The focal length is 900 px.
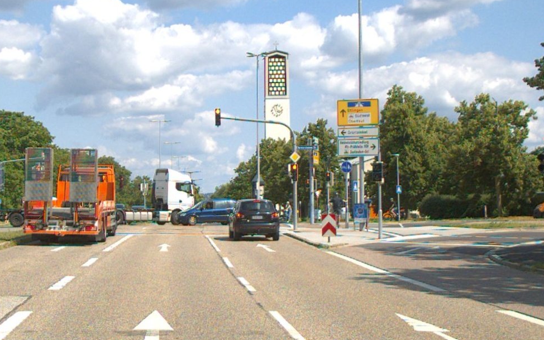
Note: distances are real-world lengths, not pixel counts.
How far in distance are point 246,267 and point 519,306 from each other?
8.46 m

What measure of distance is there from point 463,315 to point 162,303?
440 cm

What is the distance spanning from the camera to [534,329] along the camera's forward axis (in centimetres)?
1175

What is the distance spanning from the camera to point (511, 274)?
20.3m

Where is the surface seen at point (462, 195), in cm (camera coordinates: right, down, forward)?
(1587, 210, 7736)

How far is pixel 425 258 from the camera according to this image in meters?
25.4

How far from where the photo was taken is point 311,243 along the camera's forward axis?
32.5 metres

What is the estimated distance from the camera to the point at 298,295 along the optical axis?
15376 millimetres

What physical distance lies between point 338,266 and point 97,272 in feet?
20.3

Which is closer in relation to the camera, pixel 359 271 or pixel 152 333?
pixel 152 333

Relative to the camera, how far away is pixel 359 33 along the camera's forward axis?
4346 centimetres

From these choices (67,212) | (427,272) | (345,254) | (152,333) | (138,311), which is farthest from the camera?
(67,212)

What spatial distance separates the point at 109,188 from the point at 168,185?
24978 millimetres

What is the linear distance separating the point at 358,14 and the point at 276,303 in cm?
3079

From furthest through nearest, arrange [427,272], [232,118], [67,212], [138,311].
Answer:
[232,118] > [67,212] > [427,272] > [138,311]

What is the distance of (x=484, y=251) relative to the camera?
95.2ft

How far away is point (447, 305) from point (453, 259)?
1110 cm

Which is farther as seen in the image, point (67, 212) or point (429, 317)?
point (67, 212)

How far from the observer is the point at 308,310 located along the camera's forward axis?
1320cm

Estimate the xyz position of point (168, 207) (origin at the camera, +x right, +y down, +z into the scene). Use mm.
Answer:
(-7355, 2580, 63729)

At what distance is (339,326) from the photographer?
11.5 metres

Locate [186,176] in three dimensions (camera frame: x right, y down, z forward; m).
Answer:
(-6.18, 0.40, 64.77)

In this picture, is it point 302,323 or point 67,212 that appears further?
point 67,212
